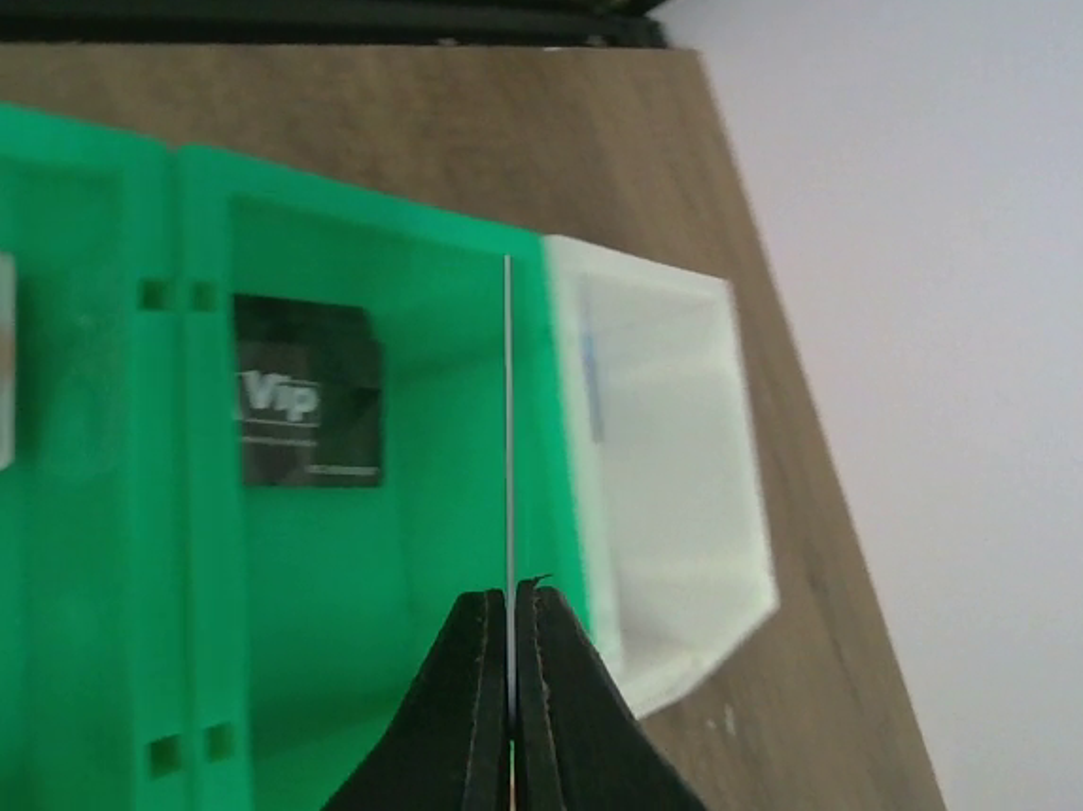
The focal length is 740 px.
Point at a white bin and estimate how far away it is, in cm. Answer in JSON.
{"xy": [673, 528], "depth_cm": 33.1}
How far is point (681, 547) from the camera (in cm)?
32.7
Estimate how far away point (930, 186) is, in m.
0.47
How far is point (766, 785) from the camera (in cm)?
41.8
